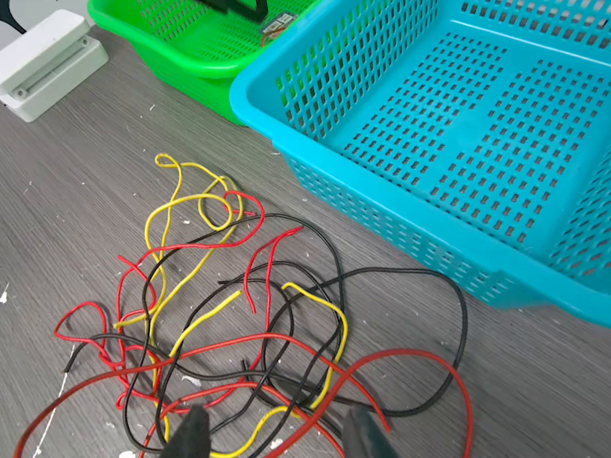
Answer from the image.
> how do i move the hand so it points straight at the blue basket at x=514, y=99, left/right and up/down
right by 22.2 centimeters / up by 4.5 centimeters
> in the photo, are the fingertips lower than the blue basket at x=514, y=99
yes
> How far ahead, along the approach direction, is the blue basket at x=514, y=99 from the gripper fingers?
roughly 28.6 centimeters
